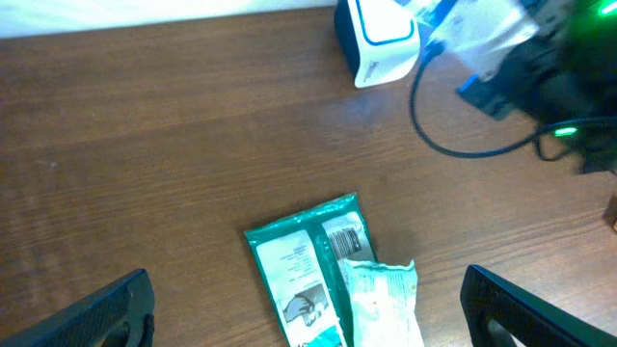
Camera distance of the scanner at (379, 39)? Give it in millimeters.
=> Maybe 389 millimeters.
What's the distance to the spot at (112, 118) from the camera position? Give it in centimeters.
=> About 37.2 centimeters from the camera.
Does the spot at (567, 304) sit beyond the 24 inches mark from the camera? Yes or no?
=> no
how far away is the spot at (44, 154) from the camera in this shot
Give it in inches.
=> 13.7 inches from the camera.
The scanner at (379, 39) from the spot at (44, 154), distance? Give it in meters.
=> I get 0.414 meters.
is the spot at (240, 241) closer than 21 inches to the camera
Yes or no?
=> yes
